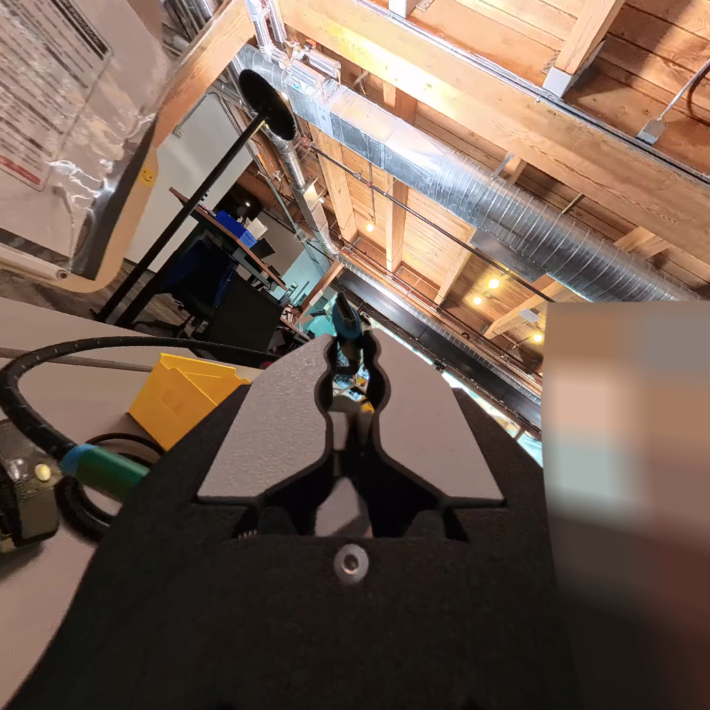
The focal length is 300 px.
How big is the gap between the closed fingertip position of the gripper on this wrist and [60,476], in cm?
30.4

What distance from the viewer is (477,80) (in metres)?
2.02

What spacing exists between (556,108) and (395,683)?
2.82m

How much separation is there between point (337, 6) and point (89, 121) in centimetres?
299.7

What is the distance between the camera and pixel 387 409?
3.36 inches

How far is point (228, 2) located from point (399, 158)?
5.772 feet

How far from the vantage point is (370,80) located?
3.10 metres

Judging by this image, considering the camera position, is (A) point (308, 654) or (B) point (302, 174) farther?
(B) point (302, 174)

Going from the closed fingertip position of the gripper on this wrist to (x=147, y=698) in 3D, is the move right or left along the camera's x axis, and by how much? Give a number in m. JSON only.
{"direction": "left", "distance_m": 0.024}

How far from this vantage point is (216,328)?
4.863 ft

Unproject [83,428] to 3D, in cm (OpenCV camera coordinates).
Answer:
(-33.2, 9.0, 36.4)

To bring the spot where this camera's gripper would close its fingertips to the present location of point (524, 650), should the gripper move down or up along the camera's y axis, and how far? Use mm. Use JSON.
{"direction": "down", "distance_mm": 49}

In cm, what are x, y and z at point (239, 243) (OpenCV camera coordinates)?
(-89.6, -86.2, 231.0)

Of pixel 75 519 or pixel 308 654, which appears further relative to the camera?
pixel 75 519

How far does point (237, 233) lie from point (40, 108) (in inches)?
90.12

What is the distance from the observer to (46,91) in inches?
11.50

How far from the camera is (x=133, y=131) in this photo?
0.38m

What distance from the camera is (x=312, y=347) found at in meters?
0.11

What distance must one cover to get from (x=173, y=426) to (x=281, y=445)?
1.431 ft

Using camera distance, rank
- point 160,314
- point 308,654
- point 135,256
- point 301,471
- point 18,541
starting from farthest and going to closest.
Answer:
point 135,256 → point 160,314 → point 18,541 → point 301,471 → point 308,654

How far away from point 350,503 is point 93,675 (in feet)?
0.56

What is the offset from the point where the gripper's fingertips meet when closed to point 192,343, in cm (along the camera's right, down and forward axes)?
(-15.9, -0.3, 15.1)

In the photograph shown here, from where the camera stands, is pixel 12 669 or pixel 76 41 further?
pixel 76 41

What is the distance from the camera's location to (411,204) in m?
4.57

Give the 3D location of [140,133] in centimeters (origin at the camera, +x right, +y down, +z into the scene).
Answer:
(-27.5, -28.4, 38.2)

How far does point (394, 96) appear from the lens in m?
2.65

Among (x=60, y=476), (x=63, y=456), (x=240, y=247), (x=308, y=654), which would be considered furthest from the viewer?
(x=240, y=247)
